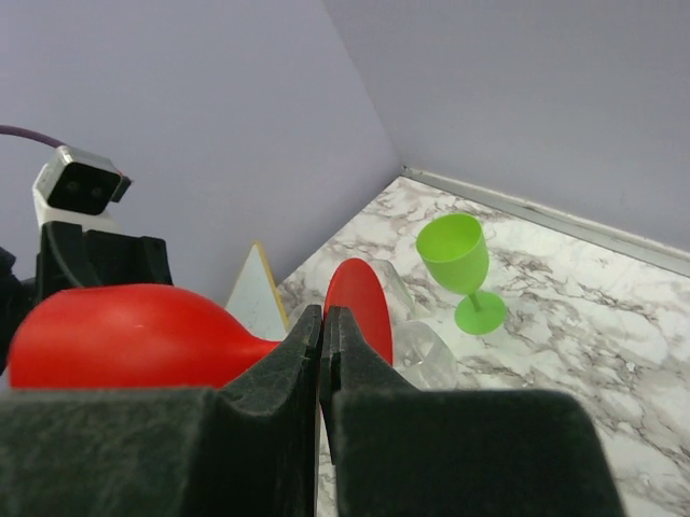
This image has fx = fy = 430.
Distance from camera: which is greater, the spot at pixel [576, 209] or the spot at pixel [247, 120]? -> the spot at pixel [247, 120]
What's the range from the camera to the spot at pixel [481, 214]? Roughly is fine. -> about 76 centimetres
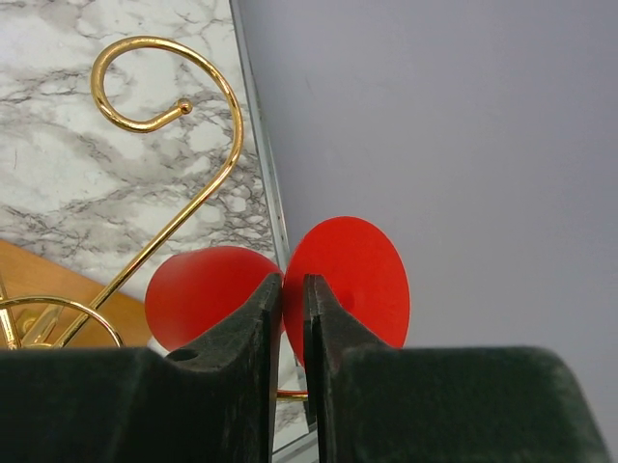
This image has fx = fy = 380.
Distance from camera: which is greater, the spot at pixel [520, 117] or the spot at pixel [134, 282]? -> the spot at pixel [134, 282]
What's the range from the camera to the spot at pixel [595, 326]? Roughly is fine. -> about 29 centimetres
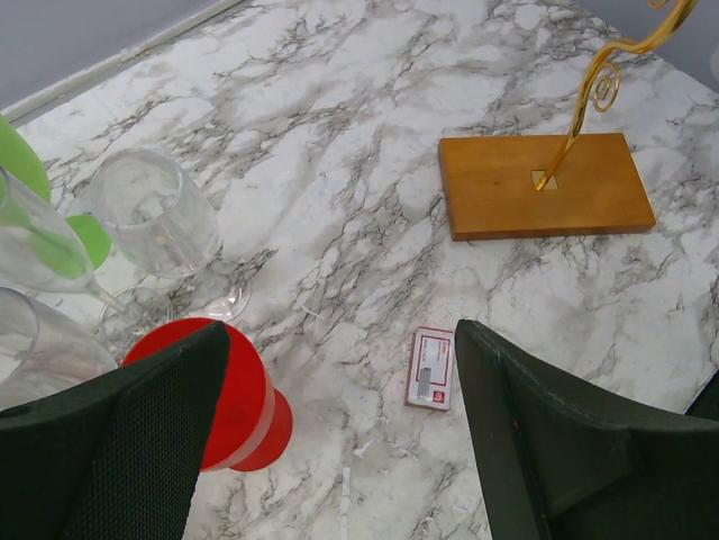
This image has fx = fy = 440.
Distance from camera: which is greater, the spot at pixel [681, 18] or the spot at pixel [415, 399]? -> the spot at pixel [415, 399]
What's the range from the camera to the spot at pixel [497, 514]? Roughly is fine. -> about 11 centimetres
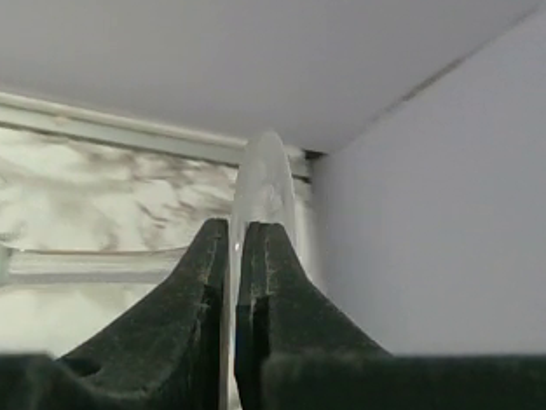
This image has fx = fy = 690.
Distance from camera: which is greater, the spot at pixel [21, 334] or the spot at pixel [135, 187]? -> the spot at pixel [135, 187]
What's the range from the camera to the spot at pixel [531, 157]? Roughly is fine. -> about 56 centimetres
